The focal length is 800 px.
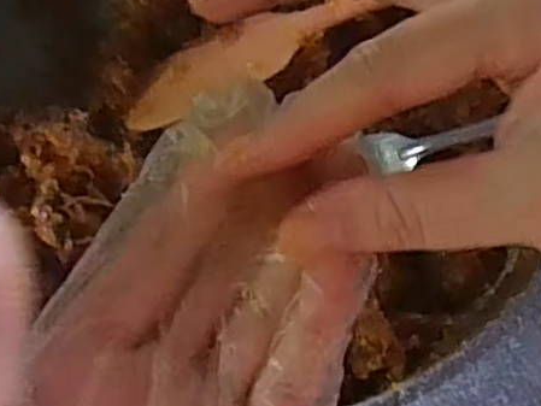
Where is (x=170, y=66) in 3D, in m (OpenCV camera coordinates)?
(-0.043, -0.059, 0.352)

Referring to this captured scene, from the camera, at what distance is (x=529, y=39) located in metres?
0.172

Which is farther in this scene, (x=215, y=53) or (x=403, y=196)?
(x=215, y=53)

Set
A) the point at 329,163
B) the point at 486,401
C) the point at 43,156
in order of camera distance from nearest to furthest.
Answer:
the point at 329,163 → the point at 486,401 → the point at 43,156

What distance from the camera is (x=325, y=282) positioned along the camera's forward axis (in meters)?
0.197

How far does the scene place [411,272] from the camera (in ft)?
1.018

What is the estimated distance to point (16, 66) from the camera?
405mm

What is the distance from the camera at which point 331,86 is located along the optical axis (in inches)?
7.25

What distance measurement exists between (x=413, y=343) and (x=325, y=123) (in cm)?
13.0

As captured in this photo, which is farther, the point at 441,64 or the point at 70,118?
the point at 70,118

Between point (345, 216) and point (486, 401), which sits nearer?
point (345, 216)

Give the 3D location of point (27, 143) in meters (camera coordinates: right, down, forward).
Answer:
(-0.096, -0.024, 0.329)

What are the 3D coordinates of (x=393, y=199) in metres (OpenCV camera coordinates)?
(0.029, -0.001, 0.183)

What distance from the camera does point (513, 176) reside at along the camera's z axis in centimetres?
17.6

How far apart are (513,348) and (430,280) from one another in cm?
6.2

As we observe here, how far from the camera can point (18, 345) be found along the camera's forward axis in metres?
0.184

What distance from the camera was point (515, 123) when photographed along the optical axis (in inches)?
7.20

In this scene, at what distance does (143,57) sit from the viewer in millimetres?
360

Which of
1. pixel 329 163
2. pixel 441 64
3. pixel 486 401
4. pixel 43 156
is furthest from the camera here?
pixel 43 156

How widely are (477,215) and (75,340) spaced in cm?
9.8

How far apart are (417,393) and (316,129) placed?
0.107 meters

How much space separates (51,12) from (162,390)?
0.268m

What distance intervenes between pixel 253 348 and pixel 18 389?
0.176 feet
